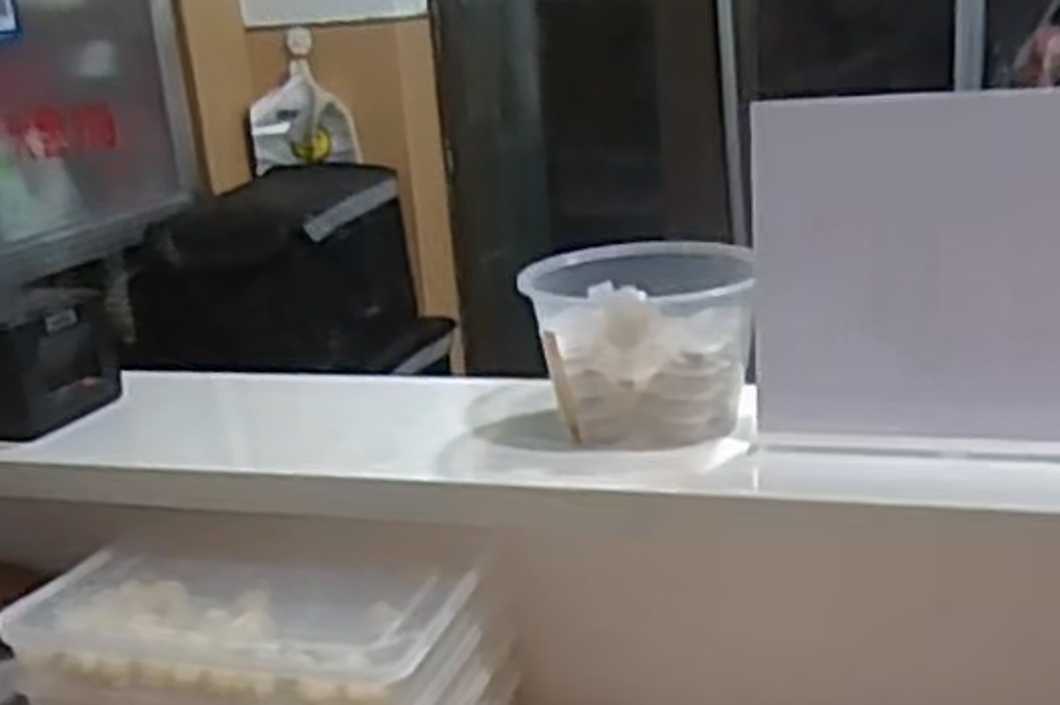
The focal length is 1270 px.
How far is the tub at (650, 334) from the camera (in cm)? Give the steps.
Edge pixels: (516, 285), (755, 285)
Physical size ≈ 16.6 cm
Apparent size = 755 - 516 = 239 px
Depth = focal length × physical size / apparent size = 1270 × 16.6 / 239 = 88.2 cm
